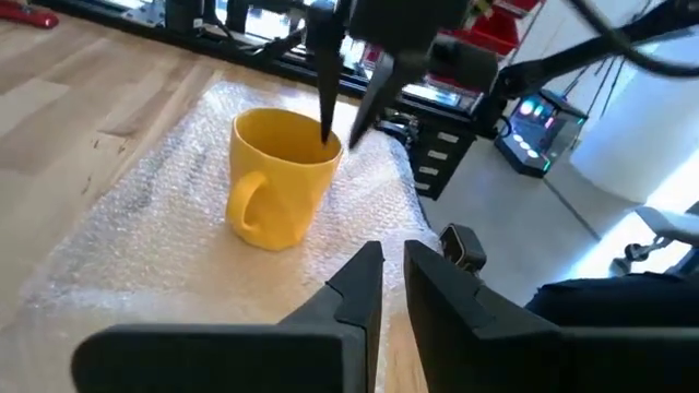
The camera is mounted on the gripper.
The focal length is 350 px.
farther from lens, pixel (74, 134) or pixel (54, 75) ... pixel (54, 75)
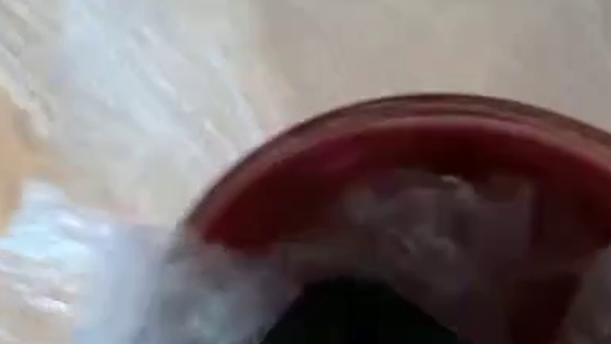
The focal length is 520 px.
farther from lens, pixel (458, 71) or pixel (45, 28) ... pixel (45, 28)
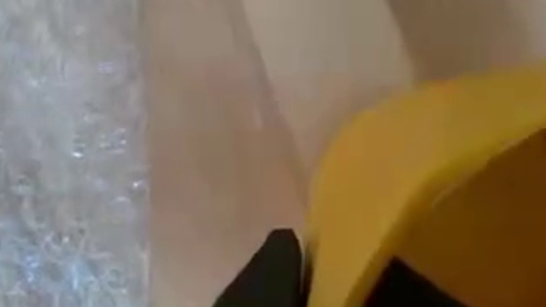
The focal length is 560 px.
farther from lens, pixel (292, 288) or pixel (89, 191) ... pixel (89, 191)
